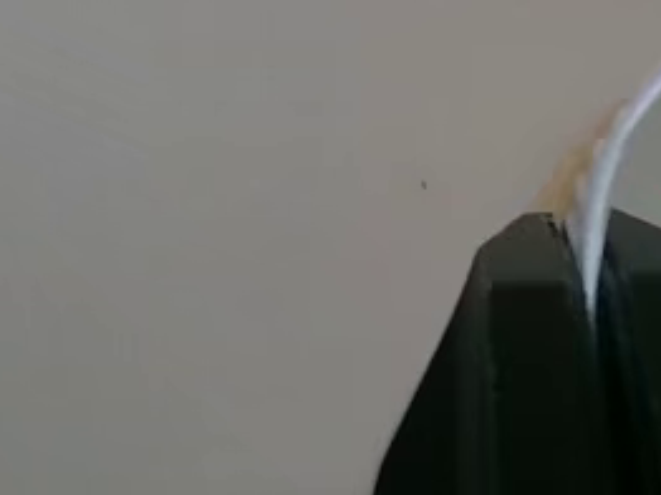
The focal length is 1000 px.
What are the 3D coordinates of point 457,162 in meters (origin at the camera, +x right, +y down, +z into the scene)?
(0.022, -0.015, 0.172)

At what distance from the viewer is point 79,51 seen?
6.11 inches

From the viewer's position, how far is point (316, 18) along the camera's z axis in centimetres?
16.5

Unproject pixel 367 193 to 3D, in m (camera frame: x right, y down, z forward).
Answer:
(0.006, -0.009, 0.169)

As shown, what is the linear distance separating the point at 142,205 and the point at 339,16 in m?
0.044

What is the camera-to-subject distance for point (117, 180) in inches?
6.26

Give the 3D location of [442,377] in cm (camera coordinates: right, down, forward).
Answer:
(0.8, 0.9, 6.8)

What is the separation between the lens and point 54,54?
0.154 meters

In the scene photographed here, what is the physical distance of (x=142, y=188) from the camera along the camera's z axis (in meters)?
0.160

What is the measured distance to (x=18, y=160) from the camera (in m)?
0.154

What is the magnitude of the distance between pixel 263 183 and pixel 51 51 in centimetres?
3.8

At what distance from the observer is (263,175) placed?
165mm

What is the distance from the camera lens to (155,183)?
6.32 inches

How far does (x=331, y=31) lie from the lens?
0.166m
